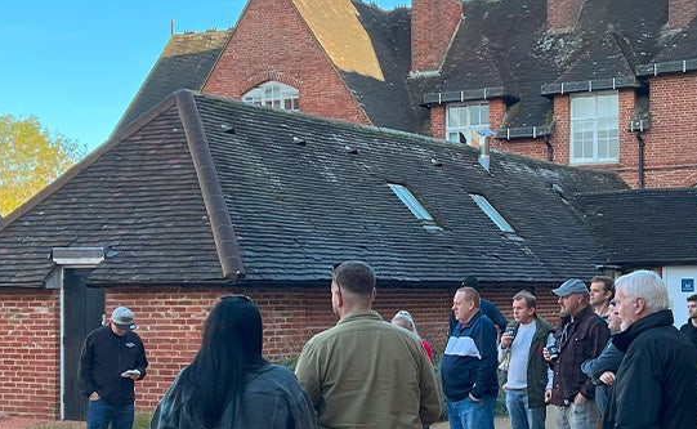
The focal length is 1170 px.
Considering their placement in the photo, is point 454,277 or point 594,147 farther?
point 594,147

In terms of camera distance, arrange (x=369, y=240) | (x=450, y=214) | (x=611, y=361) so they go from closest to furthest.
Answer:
1. (x=611, y=361)
2. (x=369, y=240)
3. (x=450, y=214)

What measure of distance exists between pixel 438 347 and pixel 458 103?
53.6ft

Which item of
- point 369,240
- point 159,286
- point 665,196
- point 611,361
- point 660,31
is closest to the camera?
point 611,361

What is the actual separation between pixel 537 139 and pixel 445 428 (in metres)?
18.1

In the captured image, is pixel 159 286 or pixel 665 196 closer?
pixel 159 286

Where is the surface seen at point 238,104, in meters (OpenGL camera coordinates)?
(-1.74, 1.74, -18.85)

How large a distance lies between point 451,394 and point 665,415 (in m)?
4.22

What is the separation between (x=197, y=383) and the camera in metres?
4.42

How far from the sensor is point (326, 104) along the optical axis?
32349 millimetres

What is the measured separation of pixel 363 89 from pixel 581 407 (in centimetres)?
2437

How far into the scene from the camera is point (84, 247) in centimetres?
1529

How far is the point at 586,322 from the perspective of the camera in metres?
8.80

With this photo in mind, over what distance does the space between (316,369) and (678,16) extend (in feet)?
93.3

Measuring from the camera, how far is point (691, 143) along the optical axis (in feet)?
95.0

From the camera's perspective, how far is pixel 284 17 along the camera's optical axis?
110 feet

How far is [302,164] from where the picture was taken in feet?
60.1

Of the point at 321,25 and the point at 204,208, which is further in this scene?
the point at 321,25

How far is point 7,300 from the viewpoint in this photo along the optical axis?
50.9ft

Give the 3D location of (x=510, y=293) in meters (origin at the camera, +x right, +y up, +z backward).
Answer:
(2.75, -1.33, -19.72)

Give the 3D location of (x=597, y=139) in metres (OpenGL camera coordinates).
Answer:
(6.51, 1.95, -30.63)

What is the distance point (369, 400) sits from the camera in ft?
15.4

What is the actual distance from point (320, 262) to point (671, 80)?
16.9 m
